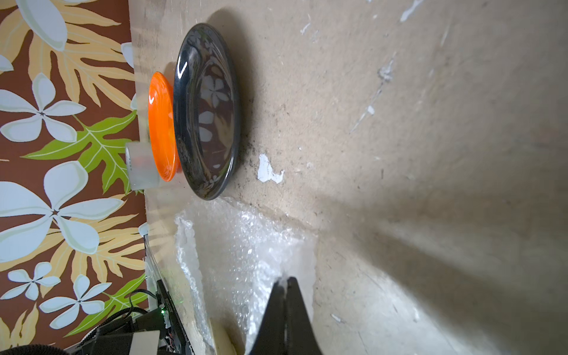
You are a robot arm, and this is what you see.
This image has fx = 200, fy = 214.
What is the depth value of the black plate at (x=209, y=113)? A rough figure will do. Tell me briefly.
I'd estimate 20 cm.

which one closer to camera, the spot at (x=346, y=327) or the orange plate at (x=161, y=129)? Tell me briefly.
Pretty sure it's the spot at (x=346, y=327).

how far apart the spot at (x=346, y=327) and the black plate at (x=209, y=113)
A rough figure will do. Tell me briefly.
Roughly 20 cm.

Calculate the distance from the orange plate at (x=161, y=129) to the spot at (x=458, y=25). A rough figure will do. Tell me briefly.
roughly 37 cm

Let me know whether the spot at (x=94, y=279) is farther from the camera than 30 cm.
yes

Pick the nearer of the spot at (x=364, y=46) and the spot at (x=322, y=307). Tell me briefly.
Pretty sure it's the spot at (x=364, y=46).

checking depth order, the spot at (x=458, y=25) or the spot at (x=355, y=207) nearer the camera? Tell me briefly.
That would be the spot at (x=458, y=25).

